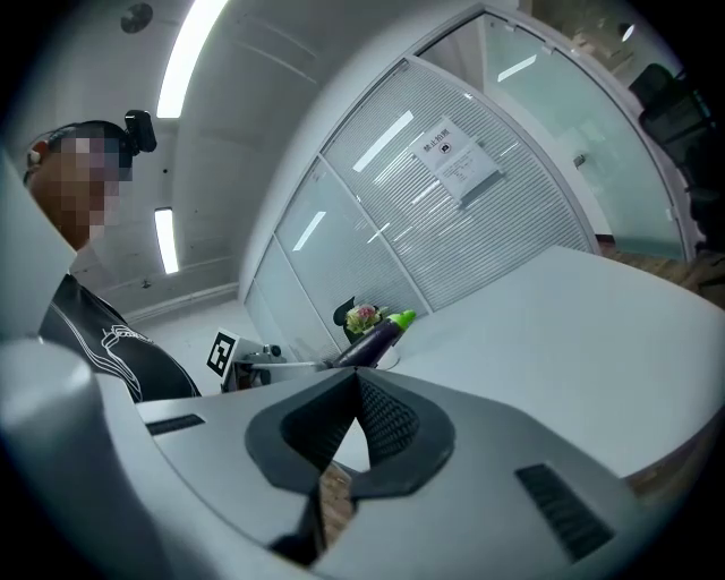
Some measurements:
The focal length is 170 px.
closer one? the spot at <484, 281> / the spot at <331, 340> Answer: The spot at <484, 281>
Measure how far the spot at <242, 248> and the spot at <335, 355> are from each other. Answer: 2.44 m
closest to cam between the spot at <467, 338> and the spot at <267, 340>? Answer: The spot at <467, 338>
